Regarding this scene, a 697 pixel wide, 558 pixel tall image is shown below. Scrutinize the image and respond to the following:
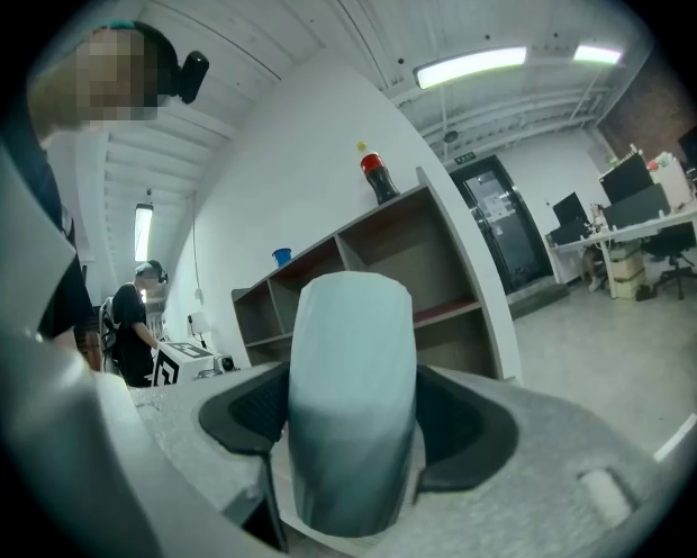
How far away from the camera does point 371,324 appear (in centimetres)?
7.1

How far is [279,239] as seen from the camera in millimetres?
728

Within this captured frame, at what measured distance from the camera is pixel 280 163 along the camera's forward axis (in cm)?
73.1

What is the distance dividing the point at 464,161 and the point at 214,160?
3167mm

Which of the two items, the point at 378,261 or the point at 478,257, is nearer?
the point at 478,257

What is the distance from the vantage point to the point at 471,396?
4.4 cm

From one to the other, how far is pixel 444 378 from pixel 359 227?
1.348 ft

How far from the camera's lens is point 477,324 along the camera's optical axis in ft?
1.234

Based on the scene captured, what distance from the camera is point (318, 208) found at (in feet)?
2.028

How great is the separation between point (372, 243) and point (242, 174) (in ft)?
3.460

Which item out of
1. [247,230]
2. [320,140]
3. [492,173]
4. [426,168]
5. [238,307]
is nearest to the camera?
[426,168]

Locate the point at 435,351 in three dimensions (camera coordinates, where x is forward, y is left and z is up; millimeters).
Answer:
(432, -249, -209)

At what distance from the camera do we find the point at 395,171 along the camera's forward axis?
473mm

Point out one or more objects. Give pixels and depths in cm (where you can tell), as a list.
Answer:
- cup (351, 410): 6.0 cm
- person (130, 330)

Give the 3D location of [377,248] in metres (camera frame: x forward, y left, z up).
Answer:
(0.509, -0.087, 0.095)

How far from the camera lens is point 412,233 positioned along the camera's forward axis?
45.8cm

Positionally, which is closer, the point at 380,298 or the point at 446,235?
the point at 380,298

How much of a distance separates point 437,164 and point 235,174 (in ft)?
4.174
